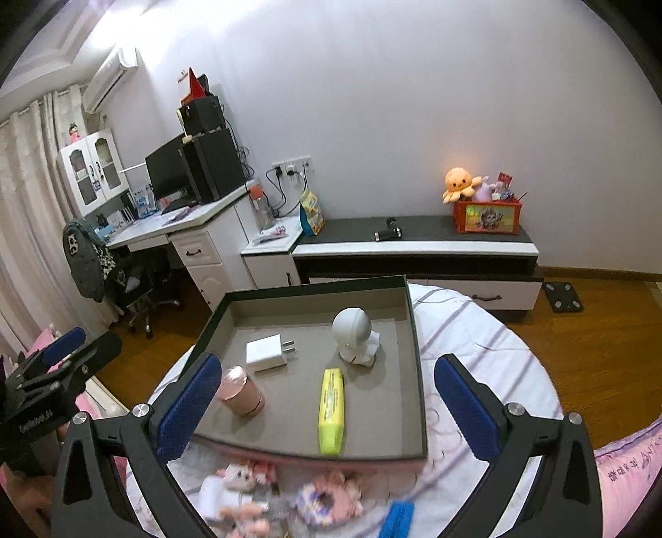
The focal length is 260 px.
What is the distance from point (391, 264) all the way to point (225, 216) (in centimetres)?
84.6

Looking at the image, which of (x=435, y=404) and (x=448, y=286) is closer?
(x=435, y=404)

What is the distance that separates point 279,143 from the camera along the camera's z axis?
125.0 centimetres

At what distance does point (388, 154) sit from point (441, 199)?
1.196 feet

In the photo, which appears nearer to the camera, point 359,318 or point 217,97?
point 359,318

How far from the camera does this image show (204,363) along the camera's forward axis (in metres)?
0.10

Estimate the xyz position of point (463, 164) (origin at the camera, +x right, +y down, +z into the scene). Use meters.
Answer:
(0.685, -0.598, 1.045)

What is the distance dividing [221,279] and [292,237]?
433mm

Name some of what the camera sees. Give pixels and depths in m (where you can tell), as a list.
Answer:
- white astronaut figurine [355,331]: 0.266 m
- yellow highlighter [331,410]: 0.241 m
- white charger plug [267,352]: 0.315 m
- striped white bedsheet [476,331]: 0.288 m
- grey box [408,331]

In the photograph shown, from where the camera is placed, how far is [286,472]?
0.21m

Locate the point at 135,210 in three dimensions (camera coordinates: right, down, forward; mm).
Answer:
(-1815, -696, 1864)

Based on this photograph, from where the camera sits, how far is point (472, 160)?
101.4cm

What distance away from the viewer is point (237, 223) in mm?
1286

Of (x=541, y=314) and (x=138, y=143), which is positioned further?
(x=138, y=143)

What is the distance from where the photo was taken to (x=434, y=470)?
176 mm

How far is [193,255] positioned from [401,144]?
1.20 m

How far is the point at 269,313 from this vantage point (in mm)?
393

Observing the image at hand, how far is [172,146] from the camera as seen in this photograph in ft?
4.03
